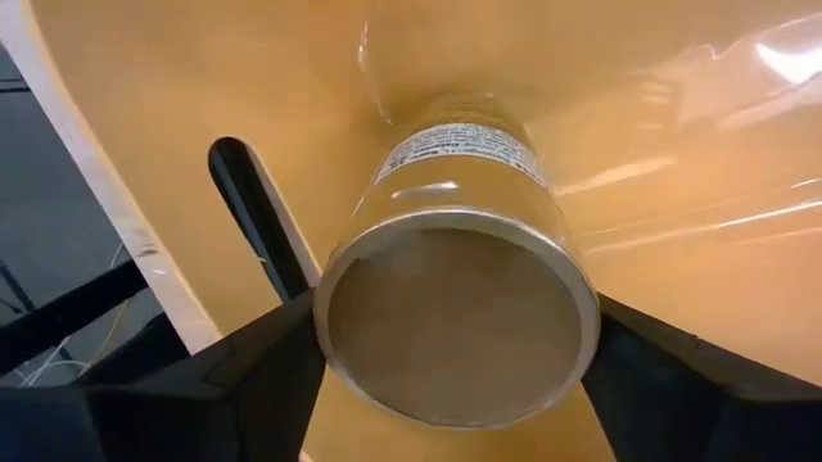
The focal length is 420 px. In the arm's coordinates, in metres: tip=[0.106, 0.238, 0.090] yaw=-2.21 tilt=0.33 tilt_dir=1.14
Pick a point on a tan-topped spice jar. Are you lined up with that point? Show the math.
Tan-topped spice jar: at (457, 320)
Where the gripper would land: (452, 307)
Gap right in the picture ≈ 0.006 m
Gap up in the picture ≈ 0.009 m (measured parallel to the ground, though from here the point appears below the landing spot)
Picture right, in the arm's axes = (cos(yaw), sin(yaw)) = (cos(-2.21), sin(-2.21)) = (-0.597, -0.803)
Picture up, in the arm's axes = (-sin(yaw), cos(yaw)) = (0.803, -0.597)
Move = gap right × picture right + gap up × picture up = 0.006 × (-0.597, -0.803) + 0.009 × (0.803, -0.597) = (0.004, -0.010) m
Goal = tip + move = (0.106, 0.238) + (0.004, -0.010) = (0.110, 0.228) m
Length of the move = √(0.004² + (-0.010)²) = 0.011 m
Lined up (within 0.02 m)? 0.011 < 0.02, so yes
